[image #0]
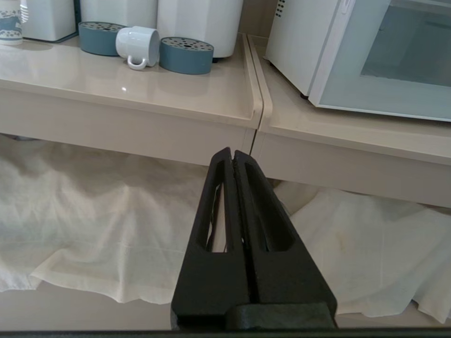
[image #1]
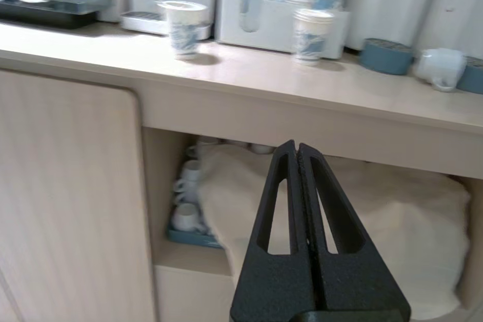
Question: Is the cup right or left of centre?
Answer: right

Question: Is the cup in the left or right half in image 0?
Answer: left

